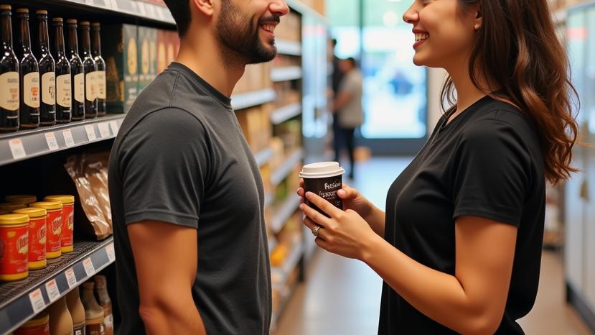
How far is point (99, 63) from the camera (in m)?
2.793
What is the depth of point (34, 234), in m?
2.266
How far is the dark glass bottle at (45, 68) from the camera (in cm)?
237.7
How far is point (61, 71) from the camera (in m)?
2.488
